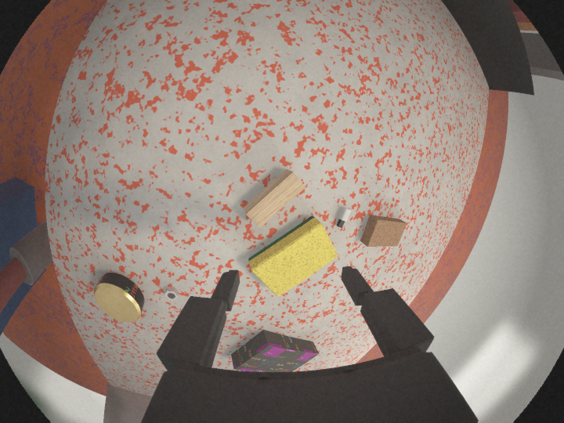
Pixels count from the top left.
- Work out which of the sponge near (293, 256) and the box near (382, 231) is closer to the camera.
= sponge
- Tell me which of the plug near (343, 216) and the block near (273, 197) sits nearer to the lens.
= block
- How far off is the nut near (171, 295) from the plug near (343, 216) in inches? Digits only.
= 11.3
